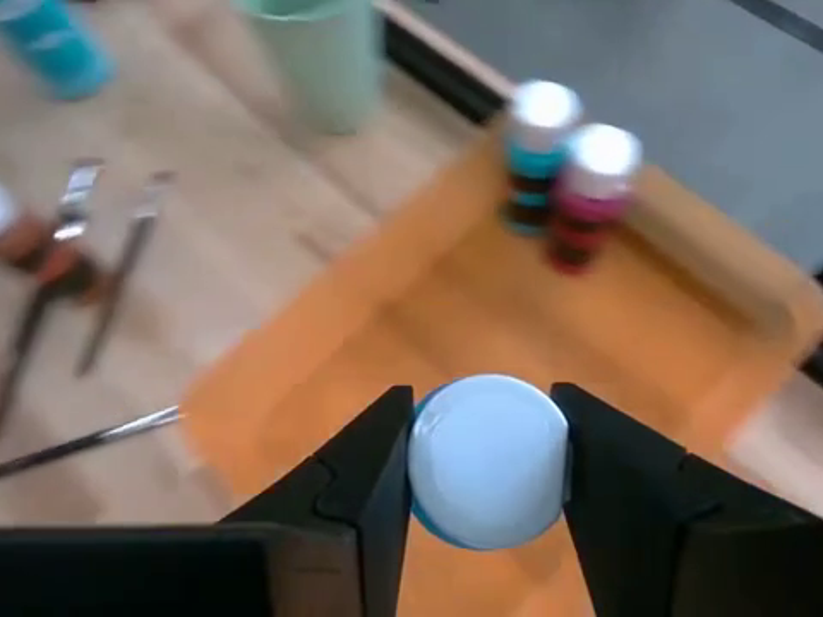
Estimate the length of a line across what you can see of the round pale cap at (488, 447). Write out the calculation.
Real size ≈ 2.7 cm
Edges: (488, 374), (488, 551)
Apparent size = 551 - 374 = 177 px
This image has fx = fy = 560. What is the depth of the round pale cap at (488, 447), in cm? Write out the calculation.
Distance from the camera = focal length × real size / apparent size = 560 × 2.7 / 177 = 8.5 cm
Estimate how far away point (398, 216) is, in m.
0.28
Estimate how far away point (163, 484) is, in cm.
30.2
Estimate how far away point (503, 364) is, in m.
0.32
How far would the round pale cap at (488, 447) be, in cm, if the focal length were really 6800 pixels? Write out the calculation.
Distance from the camera = focal length × real size / apparent size = 6800 × 2.7 / 177 = 103.7 cm
